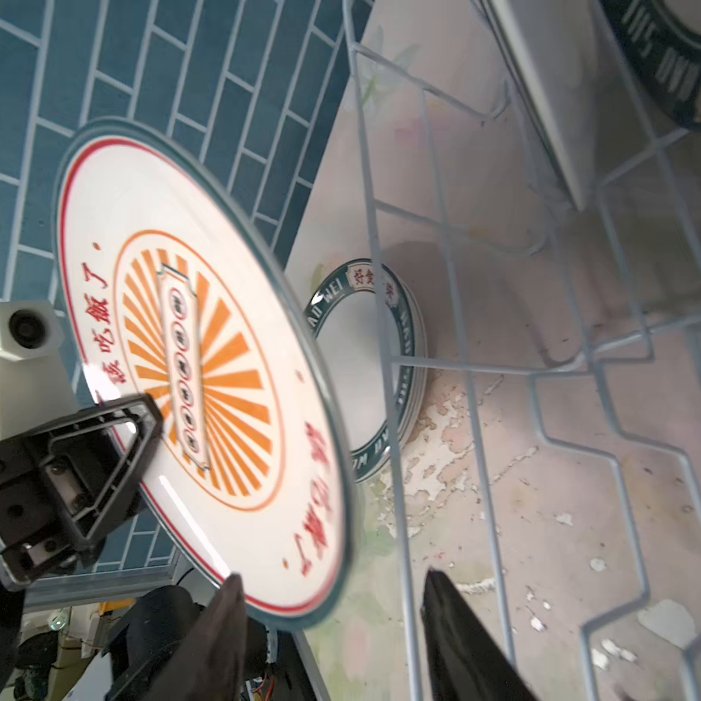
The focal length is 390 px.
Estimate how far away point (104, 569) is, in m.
0.68
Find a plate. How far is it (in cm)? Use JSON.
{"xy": [188, 325], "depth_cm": 13.7}
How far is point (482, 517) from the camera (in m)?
0.26
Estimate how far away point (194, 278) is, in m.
0.12
